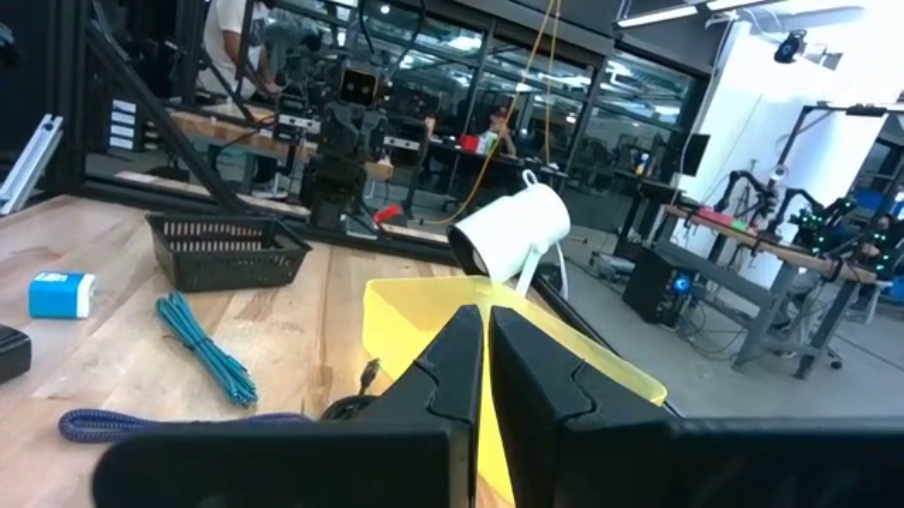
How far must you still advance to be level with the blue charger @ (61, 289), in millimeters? about 246 millimeters
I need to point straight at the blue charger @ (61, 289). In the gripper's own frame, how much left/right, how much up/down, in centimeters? left 33.3 centimeters, then down 10.8 centimeters
